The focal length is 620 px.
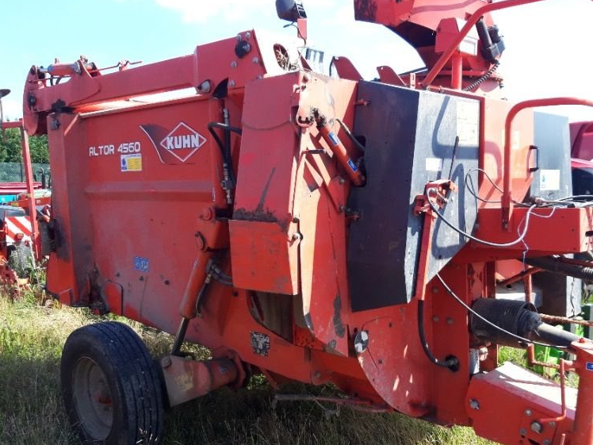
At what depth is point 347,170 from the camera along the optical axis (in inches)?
107

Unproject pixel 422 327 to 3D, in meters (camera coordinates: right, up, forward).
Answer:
(0.62, -0.52, 3.03)

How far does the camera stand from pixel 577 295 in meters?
4.29

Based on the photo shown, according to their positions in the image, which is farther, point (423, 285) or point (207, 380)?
point (207, 380)

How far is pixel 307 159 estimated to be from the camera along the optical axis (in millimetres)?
2617

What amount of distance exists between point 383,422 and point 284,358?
3.46ft

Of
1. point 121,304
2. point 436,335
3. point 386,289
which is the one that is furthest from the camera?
point 121,304

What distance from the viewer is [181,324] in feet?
11.7

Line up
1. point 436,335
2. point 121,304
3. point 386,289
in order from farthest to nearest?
point 121,304, point 436,335, point 386,289

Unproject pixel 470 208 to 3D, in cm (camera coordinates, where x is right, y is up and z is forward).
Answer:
(84, 7, 297)

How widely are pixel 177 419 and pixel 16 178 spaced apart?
33.5 meters

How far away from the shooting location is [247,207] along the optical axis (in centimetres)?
274

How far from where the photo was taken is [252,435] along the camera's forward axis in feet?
12.2

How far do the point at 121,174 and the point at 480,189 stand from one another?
2292 mm

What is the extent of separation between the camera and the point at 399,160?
105 inches

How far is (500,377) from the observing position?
2.91m

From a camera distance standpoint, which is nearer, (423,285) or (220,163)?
(423,285)

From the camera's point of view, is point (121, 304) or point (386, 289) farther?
point (121, 304)

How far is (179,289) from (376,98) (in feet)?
5.51

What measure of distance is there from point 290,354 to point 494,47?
2547mm

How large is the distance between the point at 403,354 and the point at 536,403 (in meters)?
0.65

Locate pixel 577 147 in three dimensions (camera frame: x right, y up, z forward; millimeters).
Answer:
(4072, 1080, 8896)

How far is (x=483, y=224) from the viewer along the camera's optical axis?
2974 millimetres
